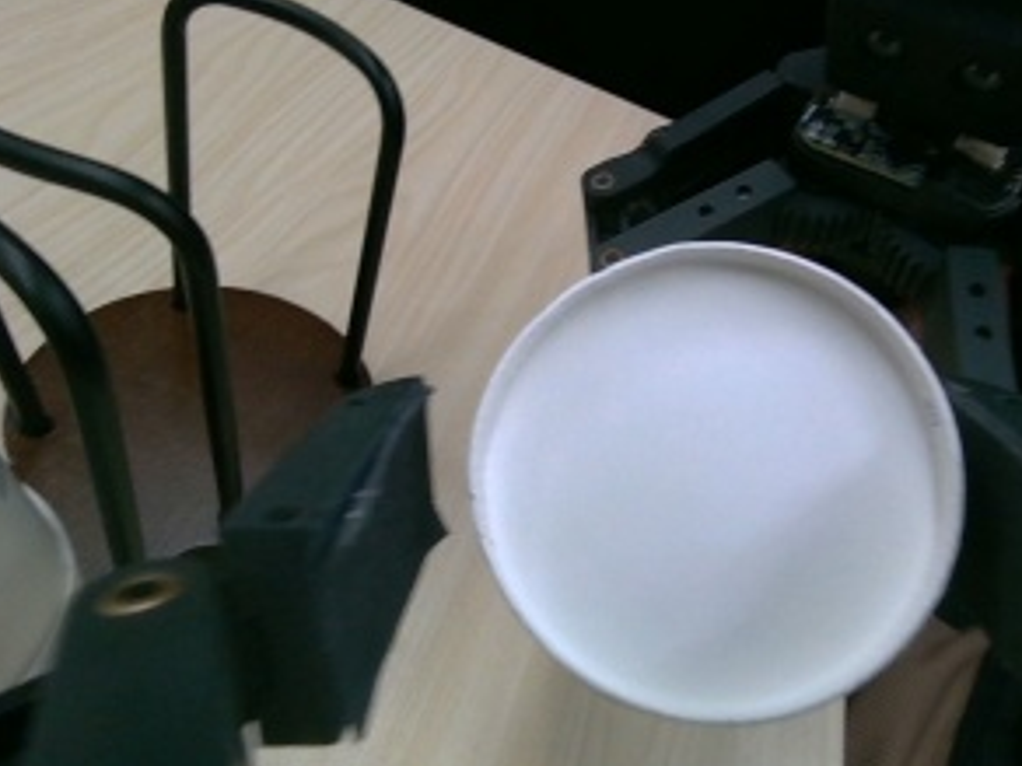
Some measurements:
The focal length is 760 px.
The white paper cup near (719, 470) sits 8 centimeters from the camera.
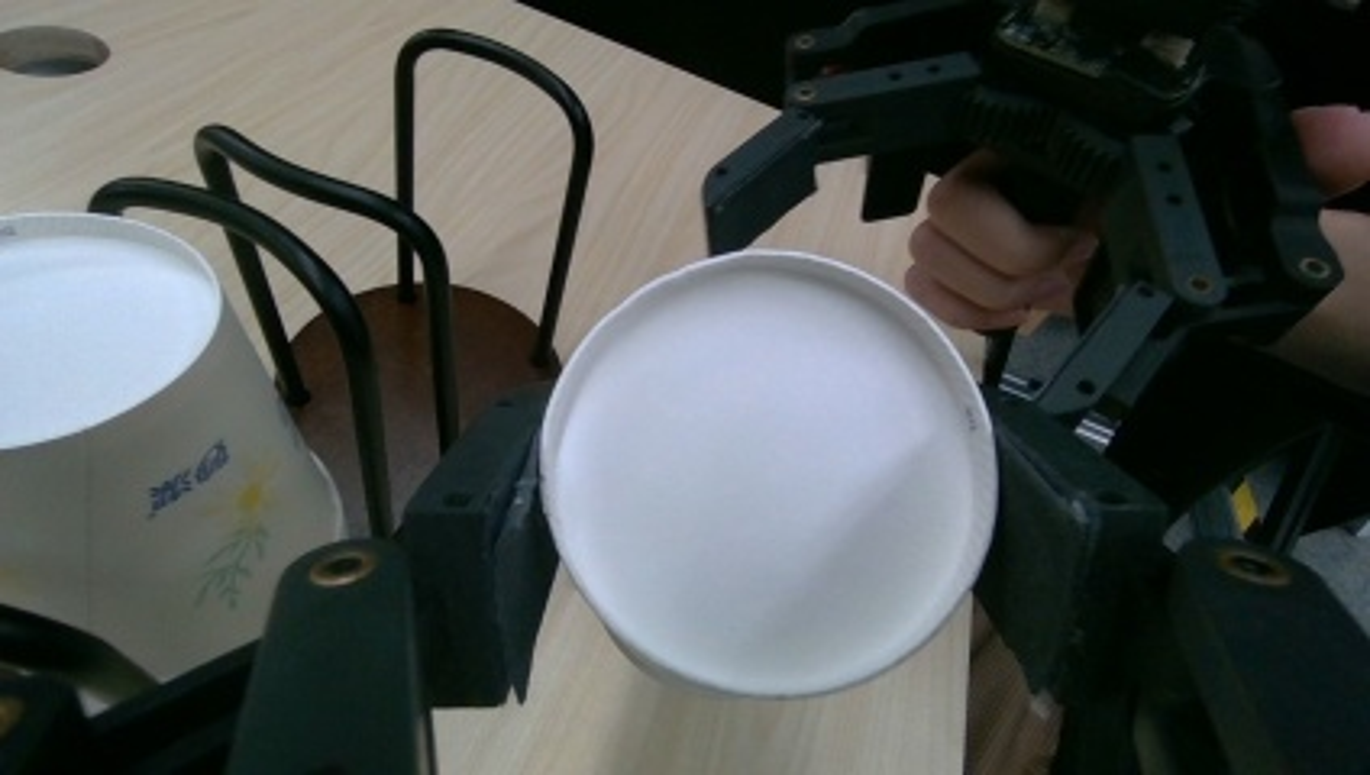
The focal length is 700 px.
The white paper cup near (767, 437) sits 8 centimeters from the camera.
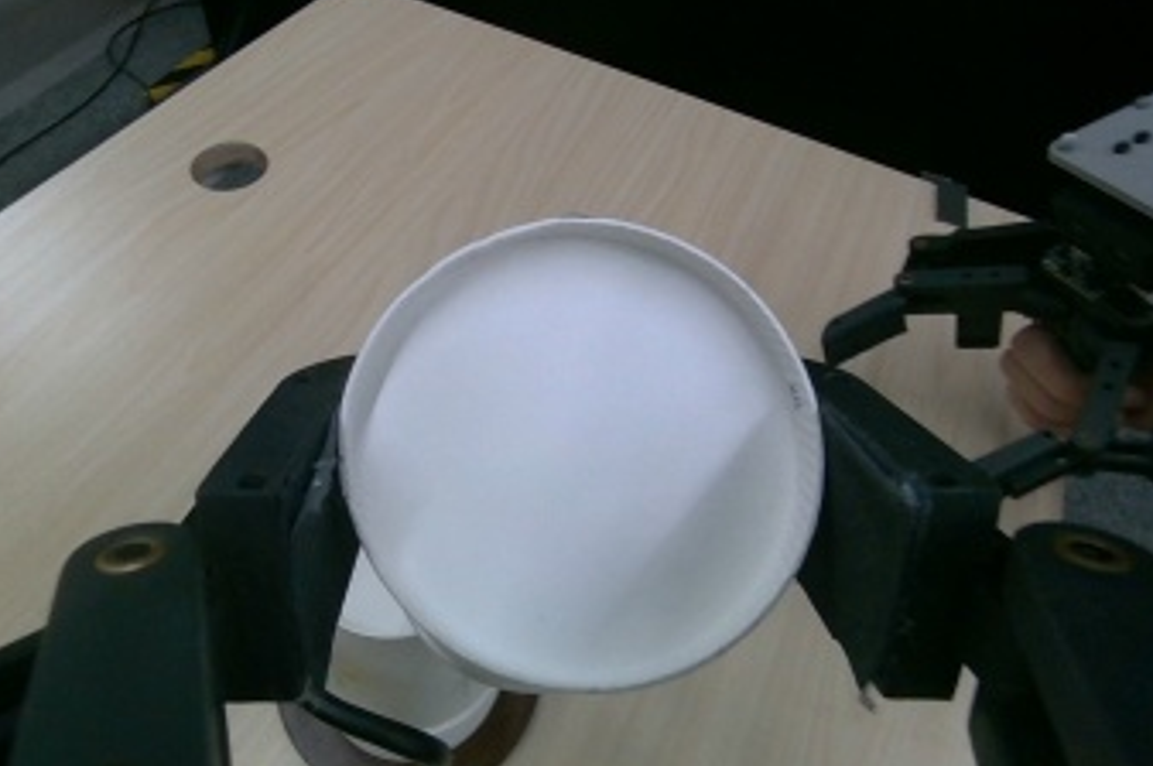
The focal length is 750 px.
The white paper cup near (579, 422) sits 9 centimeters from the camera.
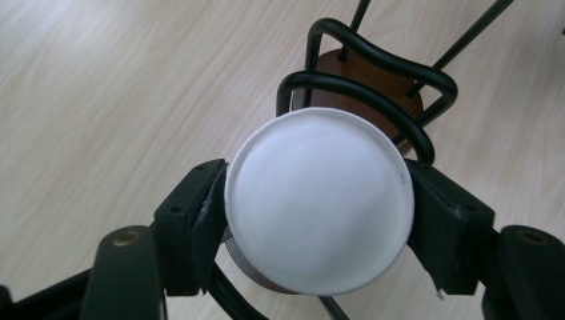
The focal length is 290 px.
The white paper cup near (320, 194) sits 8 centimeters from the camera.
